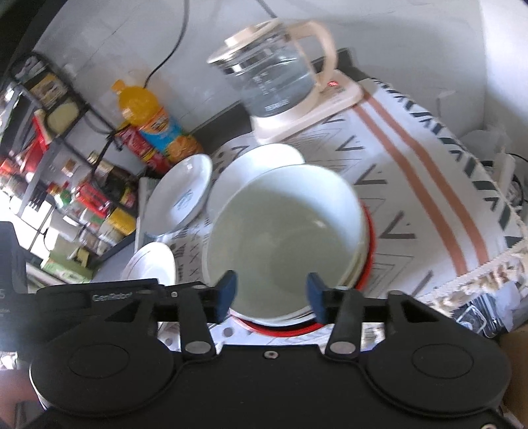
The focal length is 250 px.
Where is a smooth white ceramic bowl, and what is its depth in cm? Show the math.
Position in the image: (264, 158)
Endpoints: (207, 202), (291, 146)
Apparent size = √((291 - 207)² + (202 - 146)²) = 101 px
Physical size ≈ 17.3 cm
Depth = focal length × physical size / apparent size = 250 × 17.3 / 101 = 42.8 cm
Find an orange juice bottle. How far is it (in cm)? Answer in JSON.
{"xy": [140, 106], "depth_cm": 44.0}
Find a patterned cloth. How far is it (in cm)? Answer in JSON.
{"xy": [451, 240], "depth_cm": 22.6}
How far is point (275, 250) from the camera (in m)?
0.285
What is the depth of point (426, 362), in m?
0.045
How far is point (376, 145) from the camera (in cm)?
34.5
